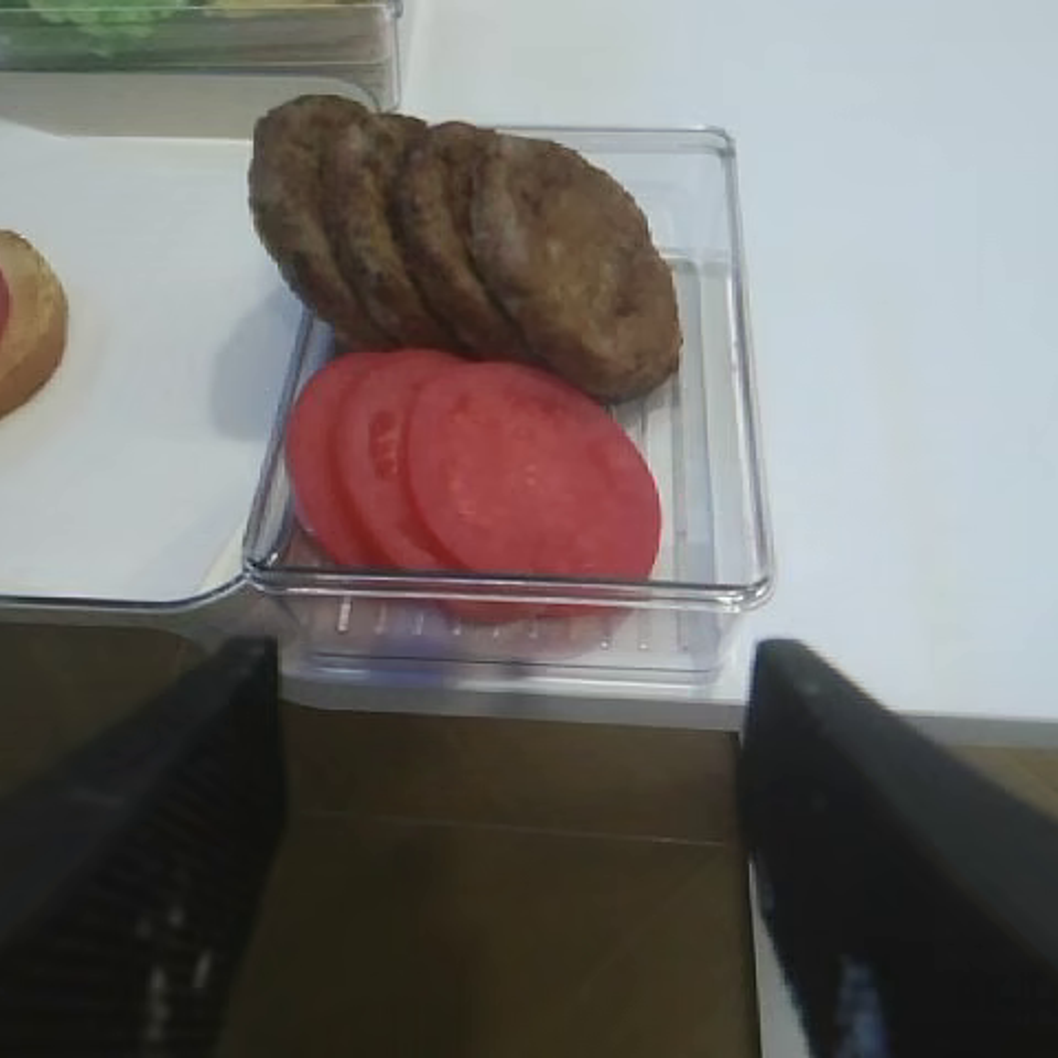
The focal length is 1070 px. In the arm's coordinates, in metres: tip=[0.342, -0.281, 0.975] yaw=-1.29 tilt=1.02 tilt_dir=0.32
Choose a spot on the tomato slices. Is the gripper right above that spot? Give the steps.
Tomato slices: pixel (479, 468)
Where the gripper would land: (549, 1015)
Error right in the picture: about -0.015 m
Error up in the picture: about 0.131 m
Picture right, in the arm's axes = (cos(yaw), sin(yaw)) = (cos(-1.29), sin(-1.29)) = (0.277, -0.961)
Picture up, in the arm's axes = (-sin(yaw), cos(yaw)) = (0.961, 0.277)
Move = error right * picture right + error up * picture up = -0.015 * (0.277, -0.961) + 0.131 * (0.961, 0.277) = (0.122, 0.051) m
New position = tip + move = (0.342, -0.281) + (0.122, 0.051) = (0.464, -0.230) m
Distance to move = sqrt(0.122^2 + 0.051^2) = 0.132 m
Lined up (within 0.02 m)? 0.132 >= 0.02, so no
